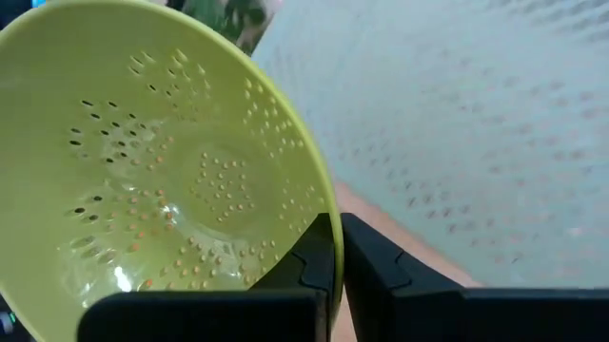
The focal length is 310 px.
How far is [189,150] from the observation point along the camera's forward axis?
14.7cm

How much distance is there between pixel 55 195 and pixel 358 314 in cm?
14.5

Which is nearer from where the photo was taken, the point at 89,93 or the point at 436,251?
the point at 89,93

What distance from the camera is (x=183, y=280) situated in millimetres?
152

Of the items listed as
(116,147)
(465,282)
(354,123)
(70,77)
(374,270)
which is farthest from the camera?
(354,123)

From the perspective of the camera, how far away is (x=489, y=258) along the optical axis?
201 mm

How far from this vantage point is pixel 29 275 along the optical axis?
129 mm

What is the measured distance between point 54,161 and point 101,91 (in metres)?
0.040

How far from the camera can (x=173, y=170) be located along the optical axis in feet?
0.500

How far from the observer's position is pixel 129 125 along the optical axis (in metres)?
0.141

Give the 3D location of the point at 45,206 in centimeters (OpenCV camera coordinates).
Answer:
(-11.9, 1.6, 13.6)

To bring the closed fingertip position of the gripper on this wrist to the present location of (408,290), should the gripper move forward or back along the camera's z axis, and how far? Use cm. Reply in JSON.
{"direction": "back", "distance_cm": 5.3}

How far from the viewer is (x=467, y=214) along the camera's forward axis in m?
0.209

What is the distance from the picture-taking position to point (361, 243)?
79mm

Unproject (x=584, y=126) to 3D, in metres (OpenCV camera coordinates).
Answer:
(0.168, -0.028, 0.187)

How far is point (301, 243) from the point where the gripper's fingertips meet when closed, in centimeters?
3.3

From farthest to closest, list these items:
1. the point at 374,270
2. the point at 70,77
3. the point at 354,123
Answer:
the point at 354,123, the point at 70,77, the point at 374,270

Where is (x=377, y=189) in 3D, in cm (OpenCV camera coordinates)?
(5.1, 1.4, 23.7)

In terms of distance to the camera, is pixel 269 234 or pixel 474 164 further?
pixel 474 164

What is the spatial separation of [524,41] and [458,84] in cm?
4.8

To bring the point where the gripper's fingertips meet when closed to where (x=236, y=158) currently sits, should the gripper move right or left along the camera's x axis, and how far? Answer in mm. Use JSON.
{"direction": "left", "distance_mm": 45}

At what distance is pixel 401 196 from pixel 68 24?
0.679 feet

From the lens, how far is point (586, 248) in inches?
7.10

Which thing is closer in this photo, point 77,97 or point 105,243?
point 77,97

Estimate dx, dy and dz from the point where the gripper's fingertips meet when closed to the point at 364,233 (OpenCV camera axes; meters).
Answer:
(0.005, -0.001, -0.023)

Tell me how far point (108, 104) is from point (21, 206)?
0.056 m

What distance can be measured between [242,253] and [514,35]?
0.739 feet
